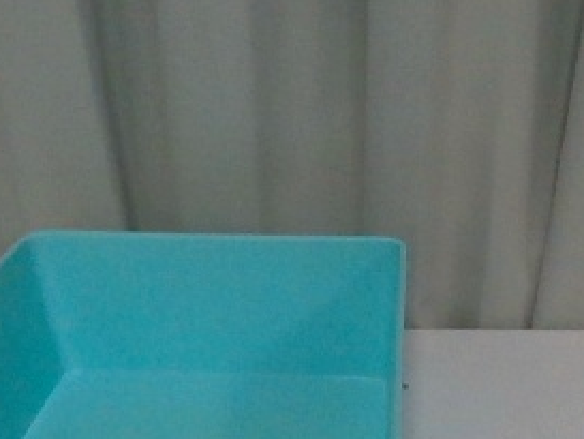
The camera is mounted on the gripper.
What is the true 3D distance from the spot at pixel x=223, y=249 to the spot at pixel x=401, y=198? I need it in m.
0.127 m
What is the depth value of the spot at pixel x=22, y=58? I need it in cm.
54.6 cm
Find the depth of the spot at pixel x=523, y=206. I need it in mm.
578 mm
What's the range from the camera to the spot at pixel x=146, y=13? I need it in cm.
54.6 cm
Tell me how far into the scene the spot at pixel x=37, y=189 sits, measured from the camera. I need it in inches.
23.0 in
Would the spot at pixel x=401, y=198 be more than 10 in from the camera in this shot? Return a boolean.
True
